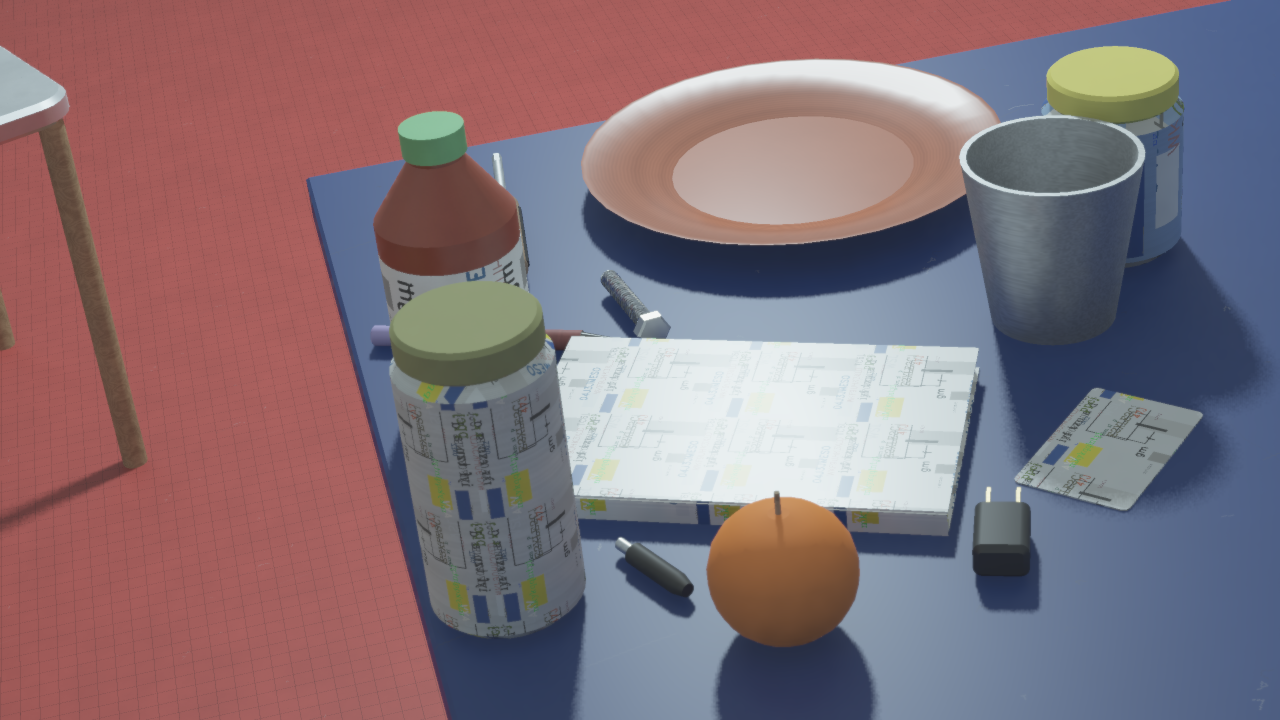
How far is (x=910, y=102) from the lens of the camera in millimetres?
1332

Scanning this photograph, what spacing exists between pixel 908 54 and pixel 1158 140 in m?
2.322

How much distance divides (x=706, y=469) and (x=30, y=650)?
4.924 feet

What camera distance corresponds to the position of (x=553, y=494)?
3.031ft

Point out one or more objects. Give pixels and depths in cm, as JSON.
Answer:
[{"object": "card", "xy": [1109, 449], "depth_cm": 102.5}, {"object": "cup", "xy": [1052, 236], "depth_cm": 106.7}]

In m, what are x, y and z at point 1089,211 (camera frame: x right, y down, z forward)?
(0.207, -0.068, 1.060)

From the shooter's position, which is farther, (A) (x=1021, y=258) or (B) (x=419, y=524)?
(A) (x=1021, y=258)

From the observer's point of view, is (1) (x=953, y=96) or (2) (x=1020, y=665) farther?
(1) (x=953, y=96)

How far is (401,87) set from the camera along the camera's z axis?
3.500 m

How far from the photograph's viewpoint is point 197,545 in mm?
2487

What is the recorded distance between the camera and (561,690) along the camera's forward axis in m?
0.918

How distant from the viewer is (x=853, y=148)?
4.282 ft

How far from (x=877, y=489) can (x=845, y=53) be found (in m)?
2.510

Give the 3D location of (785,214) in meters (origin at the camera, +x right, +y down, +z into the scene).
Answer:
(0.079, -0.079, 1.244)

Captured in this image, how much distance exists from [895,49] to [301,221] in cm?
93.6

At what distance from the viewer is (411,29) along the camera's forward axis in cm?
369.7

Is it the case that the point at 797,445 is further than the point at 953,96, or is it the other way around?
the point at 953,96

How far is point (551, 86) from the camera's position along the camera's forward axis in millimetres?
3448
